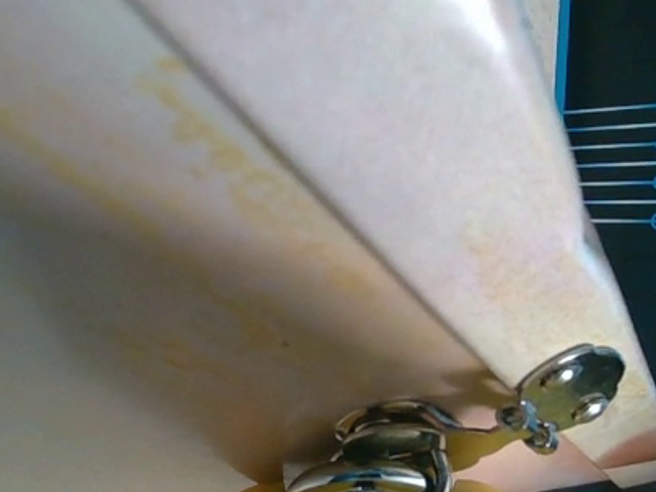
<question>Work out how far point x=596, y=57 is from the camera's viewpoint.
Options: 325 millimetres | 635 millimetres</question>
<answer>635 millimetres</answer>
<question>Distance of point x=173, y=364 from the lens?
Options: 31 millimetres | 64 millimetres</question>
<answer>64 millimetres</answer>
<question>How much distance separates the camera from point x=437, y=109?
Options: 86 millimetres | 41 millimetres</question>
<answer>41 millimetres</answer>
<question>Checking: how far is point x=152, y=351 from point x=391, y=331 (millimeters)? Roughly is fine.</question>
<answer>23 millimetres.</answer>
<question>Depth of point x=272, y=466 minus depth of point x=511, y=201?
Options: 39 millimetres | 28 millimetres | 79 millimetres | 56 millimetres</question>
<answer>39 millimetres</answer>
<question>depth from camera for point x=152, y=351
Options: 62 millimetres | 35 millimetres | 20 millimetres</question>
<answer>62 millimetres</answer>
